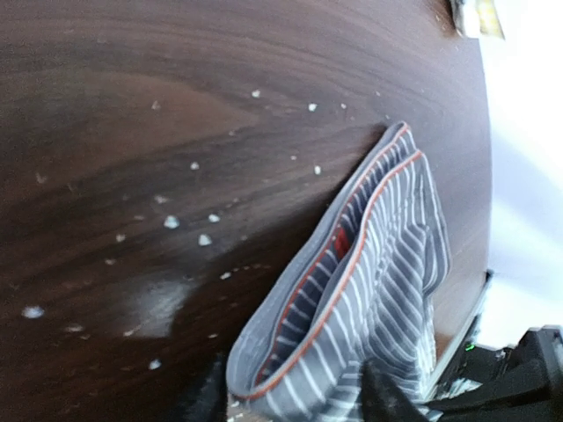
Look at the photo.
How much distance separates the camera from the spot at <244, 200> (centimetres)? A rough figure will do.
Depth: 10cm.

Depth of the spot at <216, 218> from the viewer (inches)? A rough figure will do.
4in.

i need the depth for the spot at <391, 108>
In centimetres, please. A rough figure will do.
Estimated at 16cm.

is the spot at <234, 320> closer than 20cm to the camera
Yes.

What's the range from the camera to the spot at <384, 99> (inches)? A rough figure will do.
The spot at <384, 99> sits about 6in away.

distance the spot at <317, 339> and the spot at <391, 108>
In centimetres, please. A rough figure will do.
Roughly 13cm.

